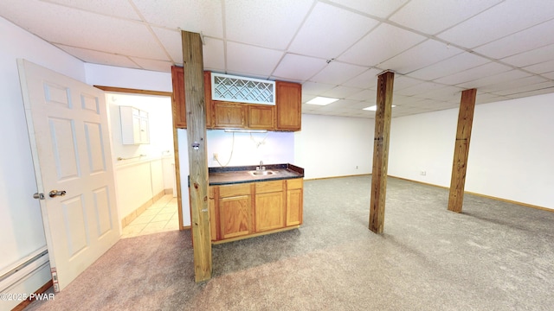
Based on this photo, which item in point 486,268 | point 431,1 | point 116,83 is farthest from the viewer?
point 116,83

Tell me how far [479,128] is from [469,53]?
3991 millimetres

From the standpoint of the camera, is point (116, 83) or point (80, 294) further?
point (116, 83)

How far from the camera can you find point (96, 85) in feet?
7.57

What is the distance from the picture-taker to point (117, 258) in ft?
6.89

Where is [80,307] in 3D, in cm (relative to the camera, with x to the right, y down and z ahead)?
(-176, 136, 149)

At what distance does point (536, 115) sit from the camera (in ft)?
12.0

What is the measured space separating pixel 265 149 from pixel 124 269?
2.48 metres

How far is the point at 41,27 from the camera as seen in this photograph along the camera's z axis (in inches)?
60.6

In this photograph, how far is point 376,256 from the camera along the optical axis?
2.16 m

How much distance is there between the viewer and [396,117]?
6.53 metres

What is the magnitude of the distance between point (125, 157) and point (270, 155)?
266cm

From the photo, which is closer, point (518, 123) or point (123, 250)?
point (123, 250)

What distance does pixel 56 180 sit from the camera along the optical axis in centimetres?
166

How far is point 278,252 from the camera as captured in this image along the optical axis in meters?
2.23

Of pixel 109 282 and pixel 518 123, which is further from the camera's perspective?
pixel 518 123

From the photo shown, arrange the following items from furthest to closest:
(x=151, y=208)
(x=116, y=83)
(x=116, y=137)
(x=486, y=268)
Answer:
(x=151, y=208) > (x=116, y=137) > (x=116, y=83) > (x=486, y=268)

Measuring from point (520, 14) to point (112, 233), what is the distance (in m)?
4.97

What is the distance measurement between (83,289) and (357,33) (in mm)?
3736

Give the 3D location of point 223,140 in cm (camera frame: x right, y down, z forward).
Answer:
(-94, -27, 292)

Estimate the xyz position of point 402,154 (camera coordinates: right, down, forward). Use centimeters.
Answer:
(475, -5, 628)

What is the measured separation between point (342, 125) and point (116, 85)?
632cm

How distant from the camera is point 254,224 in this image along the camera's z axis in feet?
8.23
